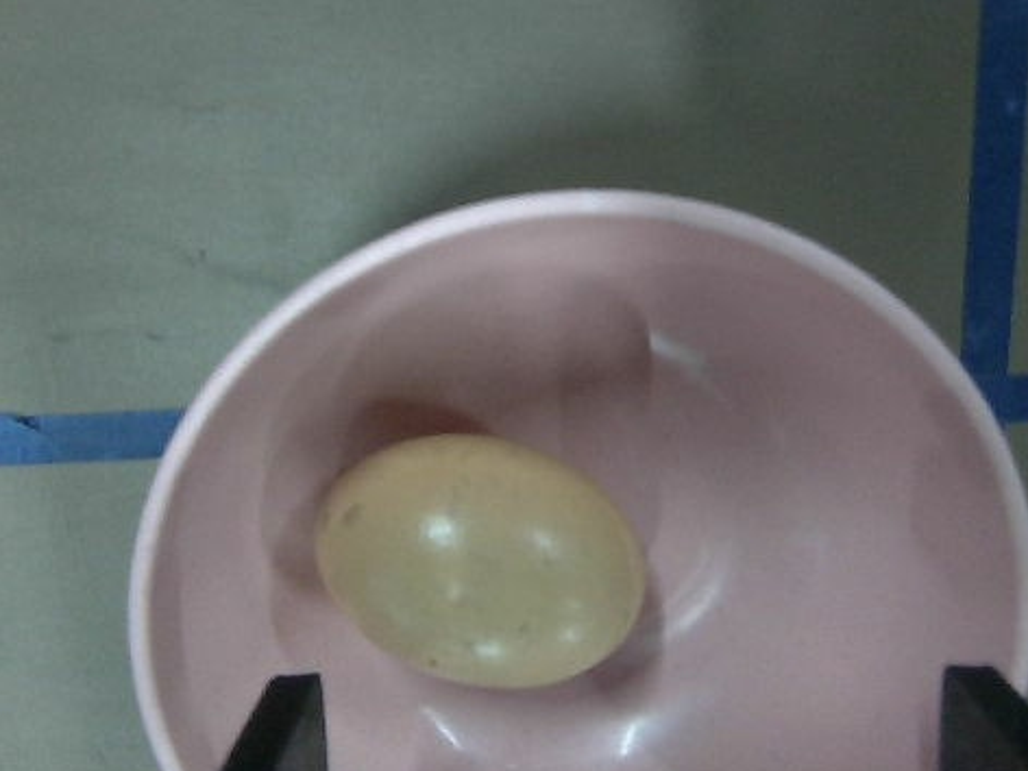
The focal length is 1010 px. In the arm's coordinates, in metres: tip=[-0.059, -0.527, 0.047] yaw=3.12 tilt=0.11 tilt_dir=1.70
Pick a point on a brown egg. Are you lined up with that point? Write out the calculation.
Brown egg: pixel (475, 556)
Going straight down, the gripper lands at: (615, 644)
Gap right in the picture: about -0.024 m
Gap up in the picture: about 0.016 m
Picture right, in the arm's axes = (cos(yaw), sin(yaw)) = (cos(3.12), sin(3.12)) = (-1.000, 0.022)
Picture up, in the arm's axes = (-sin(yaw), cos(yaw)) = (-0.022, -1.000)
Move = gap right * picture right + gap up * picture up = -0.024 * (-1.000, 0.022) + 0.016 * (-0.022, -1.000) = (0.024, -0.017) m
Goal = tip + move = (-0.059, -0.527) + (0.024, -0.017) = (-0.035, -0.544) m
Length of the move = sqrt(0.024^2 + (-0.017)^2) = 0.029 m
Lined up (within 0.02 m)? 0.029 >= 0.02, so no
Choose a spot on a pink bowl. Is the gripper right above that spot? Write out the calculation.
Pink bowl: pixel (804, 458)
Going straight down, the gripper lands at: (615, 644)
Gap right in the picture: about 0.035 m
Gap up in the picture: about 0.029 m
Picture right, in the arm's axes = (cos(yaw), sin(yaw)) = (cos(3.12), sin(3.12)) = (-1.000, 0.022)
Picture up, in the arm's axes = (-sin(yaw), cos(yaw)) = (-0.022, -1.000)
Move = gap right * picture right + gap up * picture up = 0.035 * (-1.000, 0.022) + 0.029 * (-0.022, -1.000) = (-0.036, -0.028) m
Goal = tip + move = (-0.059, -0.527) + (-0.036, -0.028) = (-0.095, -0.555) m
Length of the move = sqrt((-0.036)^2 + (-0.028)^2) = 0.046 m
Lined up (within 0.02 m)? 0.046 >= 0.02, so no
